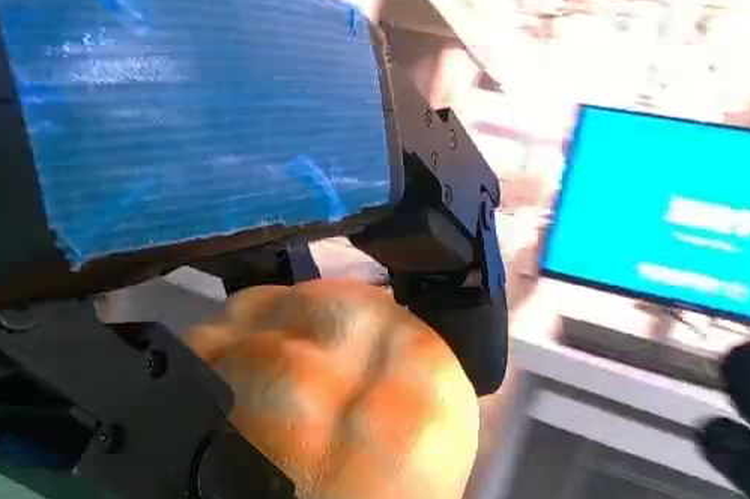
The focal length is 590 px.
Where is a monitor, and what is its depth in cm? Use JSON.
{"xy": [692, 215], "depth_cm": 113.5}
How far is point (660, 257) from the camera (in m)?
1.16
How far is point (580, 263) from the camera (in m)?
1.21
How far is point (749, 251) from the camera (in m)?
1.12
